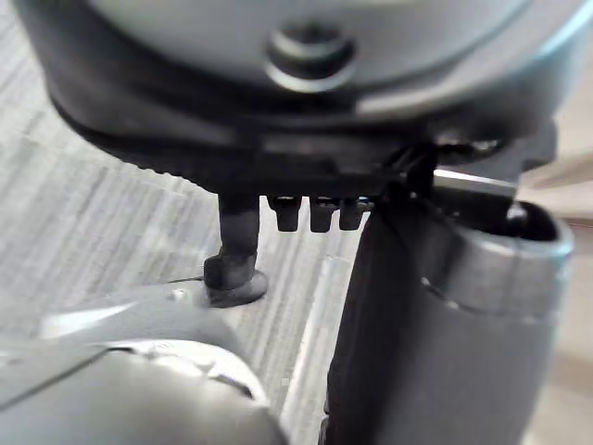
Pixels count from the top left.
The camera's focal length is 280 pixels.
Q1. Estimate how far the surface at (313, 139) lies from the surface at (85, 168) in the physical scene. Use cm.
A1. 64.5

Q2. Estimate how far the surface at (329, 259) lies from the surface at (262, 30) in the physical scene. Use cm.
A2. 59.2

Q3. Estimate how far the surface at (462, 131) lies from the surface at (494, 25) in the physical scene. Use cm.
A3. 1.5

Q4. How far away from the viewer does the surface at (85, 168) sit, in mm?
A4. 524

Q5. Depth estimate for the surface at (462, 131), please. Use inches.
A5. 1.9

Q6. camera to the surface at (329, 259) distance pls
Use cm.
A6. 62.5

